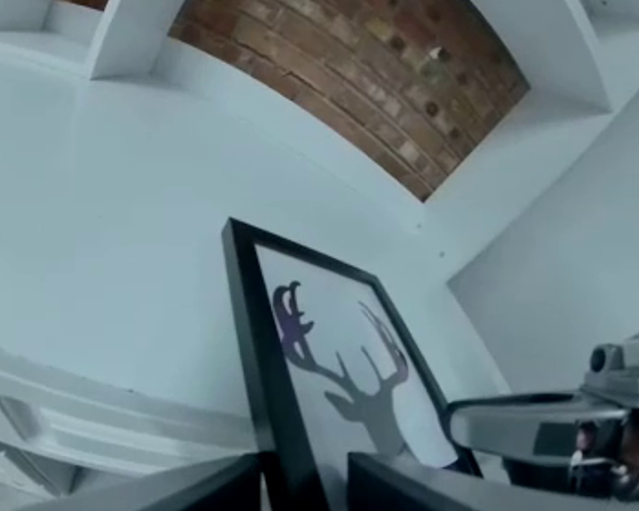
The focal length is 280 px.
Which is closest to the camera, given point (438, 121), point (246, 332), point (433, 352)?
point (246, 332)

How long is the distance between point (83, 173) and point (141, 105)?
20.7 cm

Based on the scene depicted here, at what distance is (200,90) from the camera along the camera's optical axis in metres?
0.505

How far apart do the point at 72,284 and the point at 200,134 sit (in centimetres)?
28.4

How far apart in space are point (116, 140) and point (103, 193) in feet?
0.296

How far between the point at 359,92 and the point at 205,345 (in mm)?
694

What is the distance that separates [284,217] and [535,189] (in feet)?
1.701

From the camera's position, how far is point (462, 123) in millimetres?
710

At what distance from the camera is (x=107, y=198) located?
5.71 inches

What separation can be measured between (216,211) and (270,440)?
170 millimetres

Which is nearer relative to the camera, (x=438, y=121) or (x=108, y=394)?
(x=108, y=394)

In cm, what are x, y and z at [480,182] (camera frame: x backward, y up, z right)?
(-61.4, 18.3, 37.3)

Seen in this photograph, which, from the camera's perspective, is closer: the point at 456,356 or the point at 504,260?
the point at 456,356

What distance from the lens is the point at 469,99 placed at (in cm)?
67.4

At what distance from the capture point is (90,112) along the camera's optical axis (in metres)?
0.214

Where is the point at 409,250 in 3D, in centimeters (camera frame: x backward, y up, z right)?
(-56.2, 1.5, 18.3)

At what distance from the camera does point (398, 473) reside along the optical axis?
74 millimetres

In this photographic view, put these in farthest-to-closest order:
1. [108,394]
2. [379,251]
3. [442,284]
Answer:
[442,284], [379,251], [108,394]

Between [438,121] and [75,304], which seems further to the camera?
[438,121]

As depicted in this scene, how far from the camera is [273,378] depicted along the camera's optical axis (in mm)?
111

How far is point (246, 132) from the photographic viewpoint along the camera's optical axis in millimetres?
461

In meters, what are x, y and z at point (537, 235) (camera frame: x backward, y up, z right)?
(-0.549, 0.066, 0.487)

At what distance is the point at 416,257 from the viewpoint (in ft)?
1.828
